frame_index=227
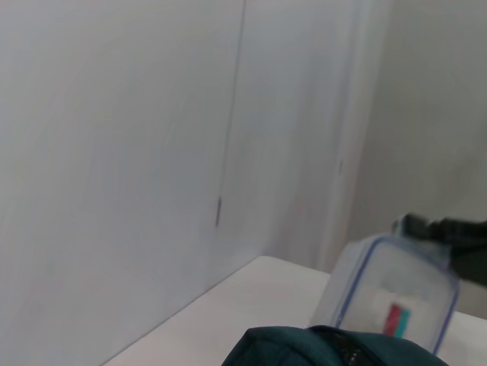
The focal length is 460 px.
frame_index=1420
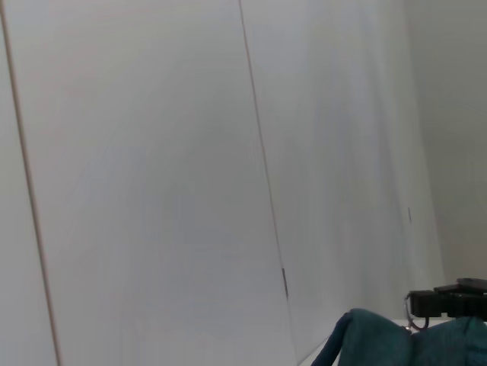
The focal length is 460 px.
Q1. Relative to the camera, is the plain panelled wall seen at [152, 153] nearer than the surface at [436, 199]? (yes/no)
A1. yes

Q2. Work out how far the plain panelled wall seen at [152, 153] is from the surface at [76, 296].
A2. 16.8 cm

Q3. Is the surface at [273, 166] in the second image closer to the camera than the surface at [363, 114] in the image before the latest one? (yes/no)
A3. yes

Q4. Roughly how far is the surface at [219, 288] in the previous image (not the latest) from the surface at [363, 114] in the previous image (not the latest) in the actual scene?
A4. 103.4 cm

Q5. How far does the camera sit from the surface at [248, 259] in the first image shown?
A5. 85.7 cm

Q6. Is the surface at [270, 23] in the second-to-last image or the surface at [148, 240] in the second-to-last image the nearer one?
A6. the surface at [148, 240] in the second-to-last image

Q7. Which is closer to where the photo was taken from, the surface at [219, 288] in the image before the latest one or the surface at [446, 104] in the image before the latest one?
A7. the surface at [219, 288] in the image before the latest one

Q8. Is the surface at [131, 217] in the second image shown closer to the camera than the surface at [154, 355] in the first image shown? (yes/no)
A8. yes

